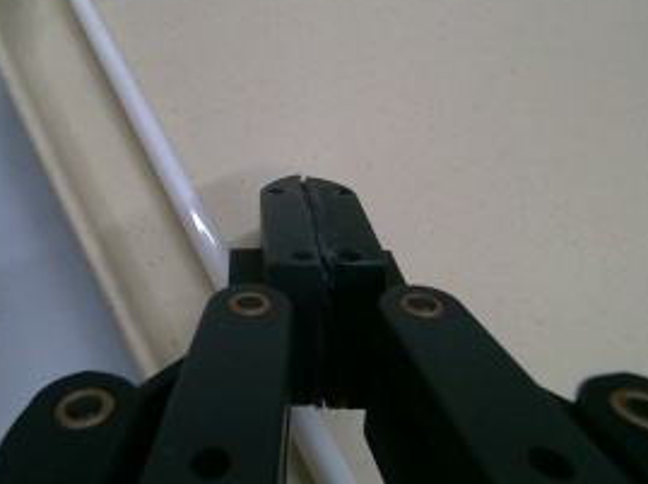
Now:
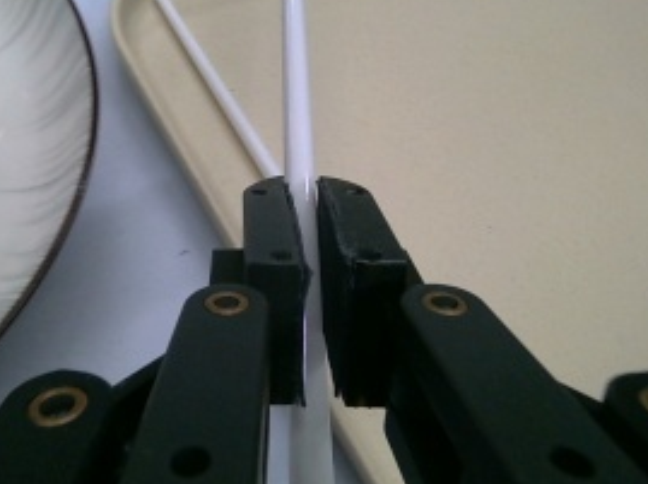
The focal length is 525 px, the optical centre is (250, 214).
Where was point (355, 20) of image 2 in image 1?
[345, 5]
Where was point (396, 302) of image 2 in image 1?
on the gripper
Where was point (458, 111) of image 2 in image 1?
[483, 140]
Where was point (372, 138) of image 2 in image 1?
[363, 184]
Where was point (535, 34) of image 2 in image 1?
[584, 27]
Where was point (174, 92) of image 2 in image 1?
[74, 120]
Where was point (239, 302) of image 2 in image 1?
on the gripper
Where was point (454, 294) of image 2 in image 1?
on the gripper
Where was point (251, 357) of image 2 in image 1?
on the gripper
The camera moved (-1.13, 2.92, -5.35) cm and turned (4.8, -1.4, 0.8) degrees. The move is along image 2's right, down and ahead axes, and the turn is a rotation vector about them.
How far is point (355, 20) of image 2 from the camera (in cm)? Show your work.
In image 1: (345, 5)
Lens distortion: small
With the camera's turn undone = (345, 5) rotated by (-4.8, 1.4, -0.8) degrees = (353, 52)
Disparity in y = 52 - 20 = 32 px
Pixels from centre = 52 - 214 = -162 px
Depth = (focal length * move down - pixels from centre * move ahead) / disparity = (525 * 2.92 - (-162) * (-5.35)) / 32 = (1533 - 866.7) / 32 = 666.3 / 32 = 20.8 cm
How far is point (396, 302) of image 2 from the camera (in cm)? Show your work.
In image 1: it moves with the camera, so can't triangulate
Depth: about 7.6 cm
